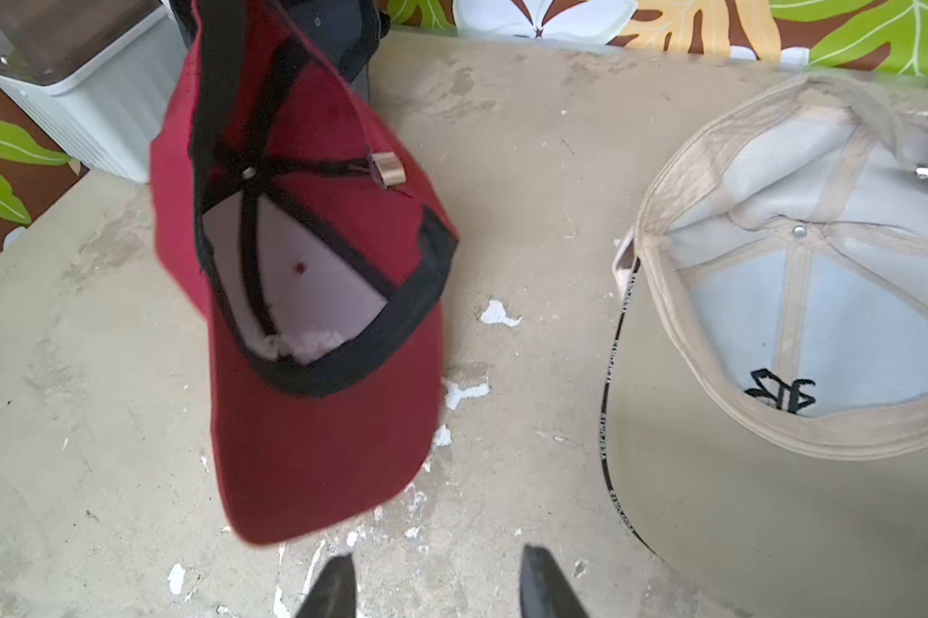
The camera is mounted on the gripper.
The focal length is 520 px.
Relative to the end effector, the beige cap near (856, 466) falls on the right.
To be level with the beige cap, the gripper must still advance 0.120m.
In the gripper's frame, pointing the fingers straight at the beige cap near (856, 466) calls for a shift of 0.197m right and 0.089m down.
